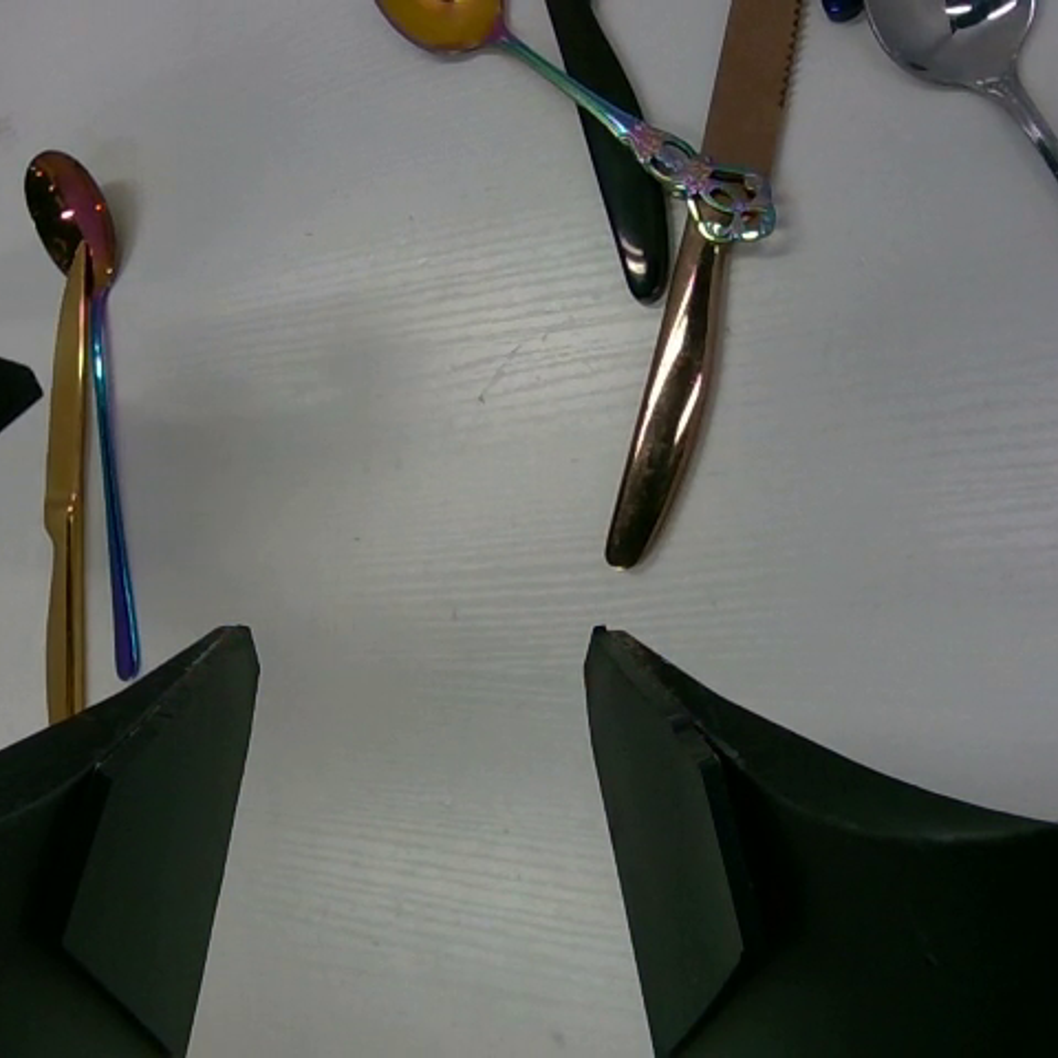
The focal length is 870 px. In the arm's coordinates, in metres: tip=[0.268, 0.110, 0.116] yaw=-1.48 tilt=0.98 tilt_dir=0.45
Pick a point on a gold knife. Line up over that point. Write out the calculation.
Gold knife: at (743, 120)
Spot straight below the gripper: (606, 608)
Offset right in the image ≈ 0.041 m
Offset up in the image ≈ 0.132 m
Image right, in the arm's axes = (cos(yaw), sin(yaw)) = (cos(-1.48), sin(-1.48)) = (0.091, -0.996)
Image up, in the arm's axes = (-sin(yaw), cos(yaw)) = (0.996, 0.091)
Move = offset right × image right + offset up × image up = 0.041 × (0.091, -0.996) + 0.132 × (0.996, 0.091) = (0.135, -0.029) m
New position = tip + move = (0.268, 0.110) + (0.135, -0.029) = (0.403, 0.081) m
Distance to move = √(0.135² + (-0.029)²) = 0.138 m
Lined up to begin with (within 0.02 m)? 0.138 ≥ 0.02, so no
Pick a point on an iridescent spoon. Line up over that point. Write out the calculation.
Iridescent spoon: at (728, 199)
Spot straight below the gripper: (606, 608)
Offset right in the image ≈ 0.037 m
Offset up in the image ≈ 0.110 m
Image right, in the arm's axes = (cos(yaw), sin(yaw)) = (cos(-1.48), sin(-1.48)) = (0.091, -0.996)
Image up, in the arm's axes = (-sin(yaw), cos(yaw)) = (0.996, 0.091)
Move = offset right × image right + offset up × image up = 0.037 × (0.091, -0.996) + 0.110 × (0.996, 0.091) = (0.113, -0.027) m
New position = tip + move = (0.268, 0.110) + (0.113, -0.027) = (0.381, 0.083) m
Distance to move = √(0.113² + (-0.027)²) = 0.116 m
Lined up to begin with (within 0.02 m)? 0.116 ≥ 0.02, so no
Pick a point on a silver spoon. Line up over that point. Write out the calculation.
Silver spoon: at (948, 42)
Spot straight below the gripper: (606, 608)
Offset right in the image ≈ 0.089 m
Offset up in the image ≈ 0.137 m
Image right, in the arm's axes = (cos(yaw), sin(yaw)) = (cos(-1.48), sin(-1.48)) = (0.091, -0.996)
Image up, in the arm's axes = (-sin(yaw), cos(yaw)) = (0.996, 0.091)
Move = offset right × image right + offset up × image up = 0.089 × (0.091, -0.996) + 0.137 × (0.996, 0.091) = (0.145, -0.076) m
New position = tip + move = (0.268, 0.110) + (0.145, -0.076) = (0.413, 0.034) m
Distance to move = √(0.145² + (-0.076)²) = 0.164 m
Lined up to begin with (within 0.02 m)? 0.164 ≥ 0.02, so no
